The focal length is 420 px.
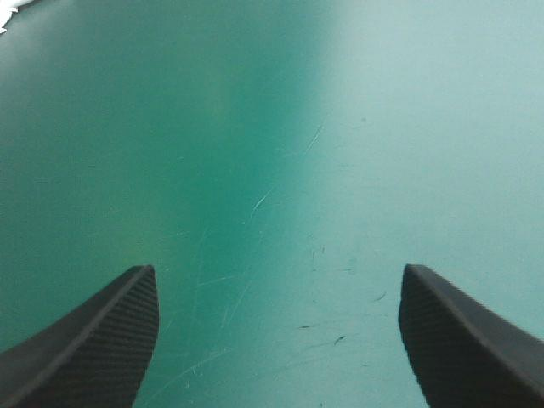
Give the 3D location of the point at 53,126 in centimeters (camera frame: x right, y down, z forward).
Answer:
(-19.0, -5.1, 37.0)

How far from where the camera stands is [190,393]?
8.14 inches

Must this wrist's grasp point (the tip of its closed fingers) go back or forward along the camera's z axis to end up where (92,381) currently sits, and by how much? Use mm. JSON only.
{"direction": "back", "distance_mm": 39}

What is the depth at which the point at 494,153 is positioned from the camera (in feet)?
0.978

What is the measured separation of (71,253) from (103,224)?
0.027 m

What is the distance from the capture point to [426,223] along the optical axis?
0.262 m

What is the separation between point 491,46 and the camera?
1.282 ft

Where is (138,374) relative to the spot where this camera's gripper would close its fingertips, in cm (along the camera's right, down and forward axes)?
(-3.5, 1.7, -1.4)

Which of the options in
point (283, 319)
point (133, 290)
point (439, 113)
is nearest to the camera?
point (133, 290)

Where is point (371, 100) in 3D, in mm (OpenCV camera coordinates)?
(84, -70, 353)

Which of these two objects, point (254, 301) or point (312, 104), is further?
point (312, 104)

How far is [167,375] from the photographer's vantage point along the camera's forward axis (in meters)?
0.214

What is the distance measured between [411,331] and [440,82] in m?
0.298

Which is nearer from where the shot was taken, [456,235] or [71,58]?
[456,235]

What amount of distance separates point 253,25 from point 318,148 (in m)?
0.212

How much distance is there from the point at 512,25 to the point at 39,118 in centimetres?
45.4

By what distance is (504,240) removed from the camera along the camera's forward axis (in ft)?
0.816

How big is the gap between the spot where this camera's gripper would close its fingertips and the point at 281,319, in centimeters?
11.4

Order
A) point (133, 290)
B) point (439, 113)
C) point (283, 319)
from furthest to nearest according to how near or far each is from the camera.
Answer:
point (439, 113)
point (283, 319)
point (133, 290)

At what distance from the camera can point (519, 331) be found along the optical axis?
8.4 cm

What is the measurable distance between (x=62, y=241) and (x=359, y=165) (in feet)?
0.686

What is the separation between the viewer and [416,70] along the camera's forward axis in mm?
377

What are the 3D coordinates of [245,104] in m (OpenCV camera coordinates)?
(-0.023, -0.069, 0.366)

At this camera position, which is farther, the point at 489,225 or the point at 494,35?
the point at 494,35

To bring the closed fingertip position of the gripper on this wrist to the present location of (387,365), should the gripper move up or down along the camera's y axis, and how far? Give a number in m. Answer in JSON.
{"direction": "down", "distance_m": 0.057}

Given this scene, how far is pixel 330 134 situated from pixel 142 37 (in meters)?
0.266

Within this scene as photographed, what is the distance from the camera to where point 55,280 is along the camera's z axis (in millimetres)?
259
